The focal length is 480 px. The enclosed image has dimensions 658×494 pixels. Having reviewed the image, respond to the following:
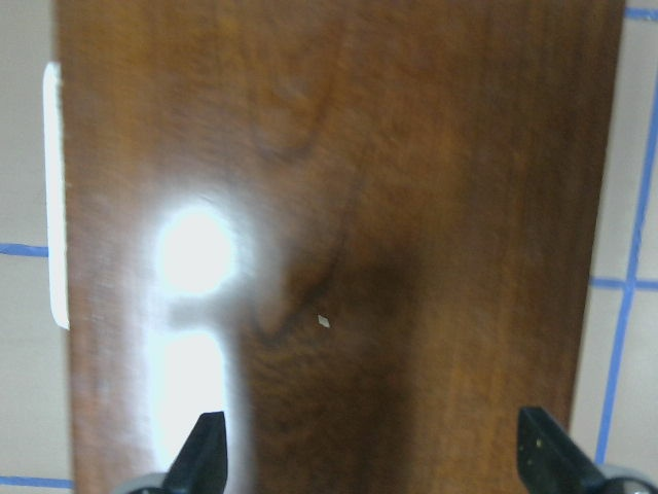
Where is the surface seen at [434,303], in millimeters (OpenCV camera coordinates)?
(51, 27, 235)

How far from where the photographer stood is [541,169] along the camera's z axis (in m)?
0.225

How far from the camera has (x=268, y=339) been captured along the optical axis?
236 millimetres

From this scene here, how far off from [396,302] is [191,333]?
0.334ft

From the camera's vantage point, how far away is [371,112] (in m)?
0.220

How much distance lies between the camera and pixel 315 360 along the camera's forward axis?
9.39 inches

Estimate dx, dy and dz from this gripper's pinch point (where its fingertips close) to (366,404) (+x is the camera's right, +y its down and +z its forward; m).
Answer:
(0.005, 0.022, 0.083)

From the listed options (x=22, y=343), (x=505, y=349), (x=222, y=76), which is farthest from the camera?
(x=22, y=343)

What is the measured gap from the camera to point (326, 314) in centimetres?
23.5

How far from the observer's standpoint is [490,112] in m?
0.221

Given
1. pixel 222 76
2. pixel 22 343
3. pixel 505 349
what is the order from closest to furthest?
pixel 222 76 < pixel 505 349 < pixel 22 343

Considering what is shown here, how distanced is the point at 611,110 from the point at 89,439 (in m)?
0.301

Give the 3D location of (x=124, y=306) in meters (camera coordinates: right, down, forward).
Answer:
(-0.101, 0.028, 0.232)

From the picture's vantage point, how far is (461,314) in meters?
0.236

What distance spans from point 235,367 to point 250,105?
127 millimetres

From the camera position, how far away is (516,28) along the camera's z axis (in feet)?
0.706

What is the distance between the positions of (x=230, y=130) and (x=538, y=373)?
0.193 m

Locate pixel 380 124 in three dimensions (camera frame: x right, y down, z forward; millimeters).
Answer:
(23, -58, 221)

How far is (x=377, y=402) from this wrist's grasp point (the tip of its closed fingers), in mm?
86

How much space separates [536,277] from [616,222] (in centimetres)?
27.4

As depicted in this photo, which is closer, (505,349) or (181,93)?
(181,93)

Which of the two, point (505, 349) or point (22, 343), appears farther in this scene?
point (22, 343)

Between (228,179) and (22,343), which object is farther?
(22,343)

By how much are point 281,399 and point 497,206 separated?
14.3 centimetres

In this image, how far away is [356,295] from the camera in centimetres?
23.4

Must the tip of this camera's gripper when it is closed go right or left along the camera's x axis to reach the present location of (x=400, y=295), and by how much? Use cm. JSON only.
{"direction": "right", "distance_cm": 2.1}

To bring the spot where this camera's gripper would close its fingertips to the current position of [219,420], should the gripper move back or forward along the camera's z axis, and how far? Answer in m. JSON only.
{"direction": "back", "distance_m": 0.020}
